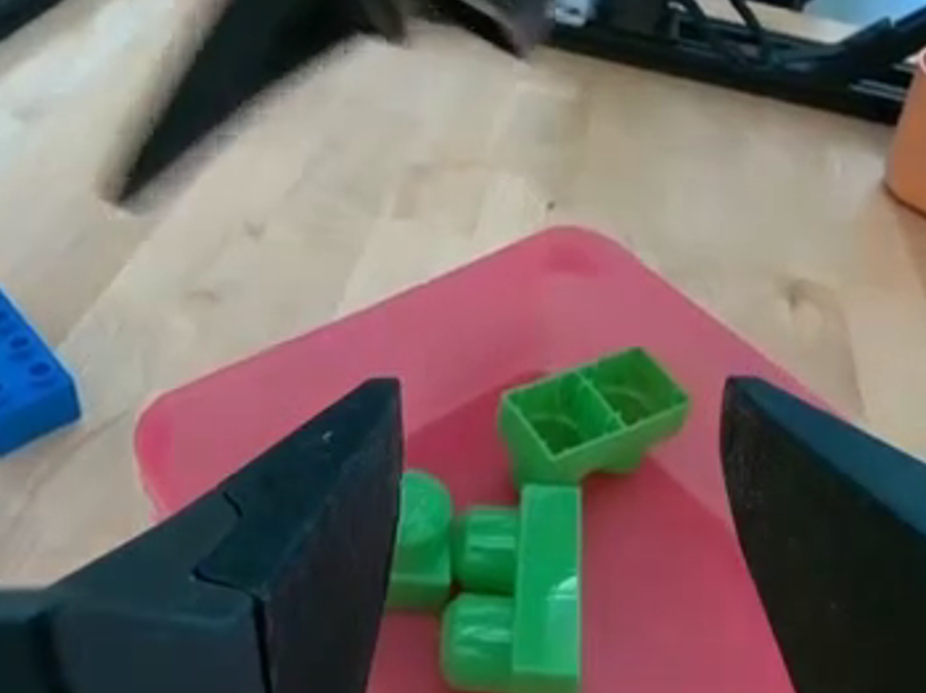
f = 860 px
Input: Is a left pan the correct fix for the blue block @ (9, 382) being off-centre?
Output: yes
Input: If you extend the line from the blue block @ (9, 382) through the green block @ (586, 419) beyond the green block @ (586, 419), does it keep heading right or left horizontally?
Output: right
